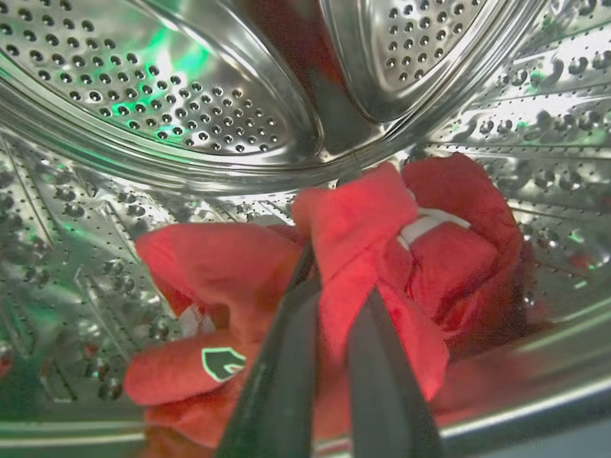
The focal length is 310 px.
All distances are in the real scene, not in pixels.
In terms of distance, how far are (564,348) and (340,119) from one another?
0.301 meters

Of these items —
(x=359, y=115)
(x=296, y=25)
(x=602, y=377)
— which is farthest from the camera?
(x=359, y=115)

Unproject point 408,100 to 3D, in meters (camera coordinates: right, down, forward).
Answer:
(0.117, -0.146, 0.342)

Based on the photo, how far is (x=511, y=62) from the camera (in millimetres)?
280

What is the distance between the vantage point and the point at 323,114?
13.59 inches

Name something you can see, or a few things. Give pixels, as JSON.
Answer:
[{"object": "steel drum", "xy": [186, 95]}, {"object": "small dark badge", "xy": [223, 362]}, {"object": "red clothes", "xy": [460, 261]}]

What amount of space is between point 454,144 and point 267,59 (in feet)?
0.684

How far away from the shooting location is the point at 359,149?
0.379m

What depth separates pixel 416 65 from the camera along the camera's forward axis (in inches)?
12.38

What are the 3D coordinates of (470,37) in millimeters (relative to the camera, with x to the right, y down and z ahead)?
(166, -195, 294)

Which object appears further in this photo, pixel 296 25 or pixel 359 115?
pixel 359 115

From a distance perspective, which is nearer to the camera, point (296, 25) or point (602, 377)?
point (602, 377)

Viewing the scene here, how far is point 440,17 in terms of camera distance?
0.281 meters

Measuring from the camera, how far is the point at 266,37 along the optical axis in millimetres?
284

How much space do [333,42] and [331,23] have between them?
1.7 cm

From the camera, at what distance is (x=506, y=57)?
0.932 feet

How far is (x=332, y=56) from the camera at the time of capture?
0.984ft

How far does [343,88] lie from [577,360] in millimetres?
301
